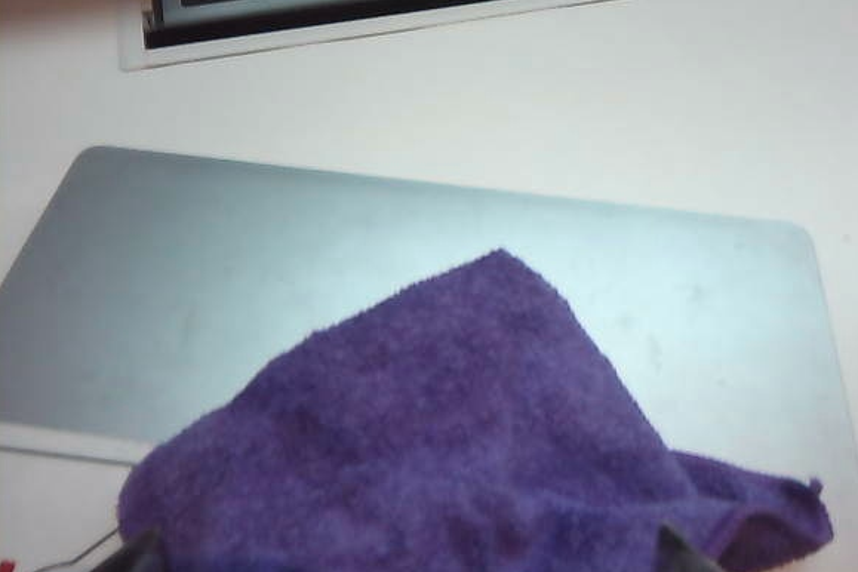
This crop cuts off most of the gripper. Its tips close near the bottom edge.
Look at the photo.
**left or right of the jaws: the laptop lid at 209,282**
left

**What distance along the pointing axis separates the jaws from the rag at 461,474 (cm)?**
6.9

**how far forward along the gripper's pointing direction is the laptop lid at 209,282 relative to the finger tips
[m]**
0.170

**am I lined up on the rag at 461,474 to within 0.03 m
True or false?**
False.

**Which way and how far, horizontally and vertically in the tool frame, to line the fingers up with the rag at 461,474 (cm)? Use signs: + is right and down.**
[0.5, 5.4]

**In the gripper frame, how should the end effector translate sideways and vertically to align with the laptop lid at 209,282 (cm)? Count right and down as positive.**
[-9.8, 5.1]

